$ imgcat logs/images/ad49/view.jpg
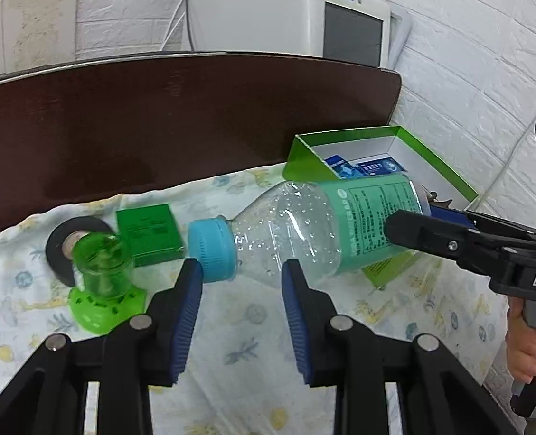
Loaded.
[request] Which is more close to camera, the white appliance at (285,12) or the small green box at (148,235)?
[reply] The small green box is nearer the lens.
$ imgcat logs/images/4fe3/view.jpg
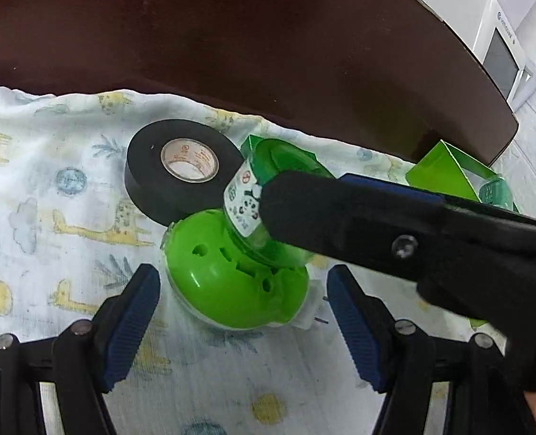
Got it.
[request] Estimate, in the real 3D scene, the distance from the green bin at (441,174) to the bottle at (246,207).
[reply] Around 28.4 cm.
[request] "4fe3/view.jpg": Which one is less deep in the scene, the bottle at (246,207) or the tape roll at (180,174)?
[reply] The bottle is nearer the lens.
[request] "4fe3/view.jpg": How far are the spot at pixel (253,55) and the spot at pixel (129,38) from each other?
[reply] It comes to 7.9 cm.
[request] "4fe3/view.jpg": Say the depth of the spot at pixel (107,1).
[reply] Its depth is about 10.5 cm.
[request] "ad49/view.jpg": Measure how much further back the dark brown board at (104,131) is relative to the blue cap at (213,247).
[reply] About 10.0 cm further away.
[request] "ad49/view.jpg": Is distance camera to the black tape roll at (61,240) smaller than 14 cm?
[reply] no
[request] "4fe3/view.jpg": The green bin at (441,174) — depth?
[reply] Roughly 28.6 cm.
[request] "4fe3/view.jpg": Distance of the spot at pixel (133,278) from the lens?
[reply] Estimated at 9.6 cm.
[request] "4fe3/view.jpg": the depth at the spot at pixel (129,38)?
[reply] About 12.9 cm from the camera.
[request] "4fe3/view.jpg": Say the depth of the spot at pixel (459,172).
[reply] Around 26.4 cm.
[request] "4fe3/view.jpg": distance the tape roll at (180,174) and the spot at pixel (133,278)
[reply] 7.5 cm
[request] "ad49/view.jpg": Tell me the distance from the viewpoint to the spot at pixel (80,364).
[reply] It's about 6.2 cm away.
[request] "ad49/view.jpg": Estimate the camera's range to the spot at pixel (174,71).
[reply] 22.1 cm, roughly.
